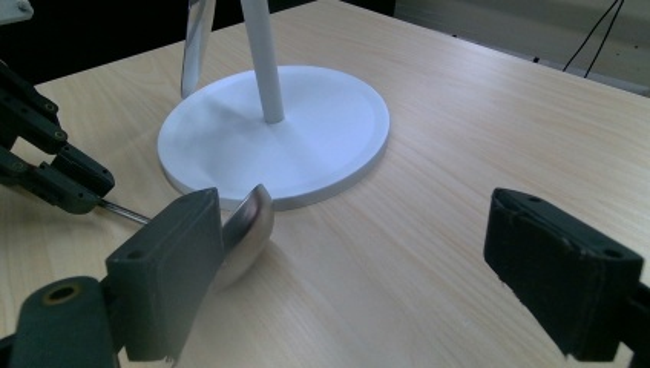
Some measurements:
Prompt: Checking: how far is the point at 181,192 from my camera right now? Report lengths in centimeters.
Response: 25.7 centimeters.

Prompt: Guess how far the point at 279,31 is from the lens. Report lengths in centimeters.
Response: It's roughly 48.5 centimeters from the lens.

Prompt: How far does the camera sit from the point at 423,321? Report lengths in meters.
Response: That's 0.179 meters.

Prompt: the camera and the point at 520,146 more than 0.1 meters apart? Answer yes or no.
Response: Yes

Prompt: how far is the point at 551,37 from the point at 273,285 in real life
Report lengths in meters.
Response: Somewhere around 1.376 meters.

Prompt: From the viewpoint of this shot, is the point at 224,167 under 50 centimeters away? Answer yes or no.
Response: Yes

